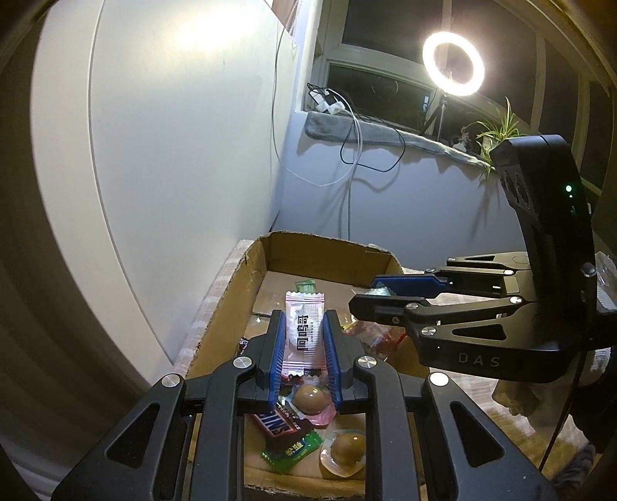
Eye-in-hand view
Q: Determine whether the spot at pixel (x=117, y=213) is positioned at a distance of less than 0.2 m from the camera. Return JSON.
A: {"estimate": true}
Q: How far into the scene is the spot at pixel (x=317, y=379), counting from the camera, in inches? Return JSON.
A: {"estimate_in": 7.2}
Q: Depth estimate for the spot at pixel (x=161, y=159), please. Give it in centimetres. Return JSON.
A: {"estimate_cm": 14.5}
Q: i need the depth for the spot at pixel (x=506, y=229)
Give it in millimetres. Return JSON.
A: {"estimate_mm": 673}
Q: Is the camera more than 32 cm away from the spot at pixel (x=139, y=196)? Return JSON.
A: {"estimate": false}
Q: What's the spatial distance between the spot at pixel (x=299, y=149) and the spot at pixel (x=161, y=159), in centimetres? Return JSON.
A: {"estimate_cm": 56.4}
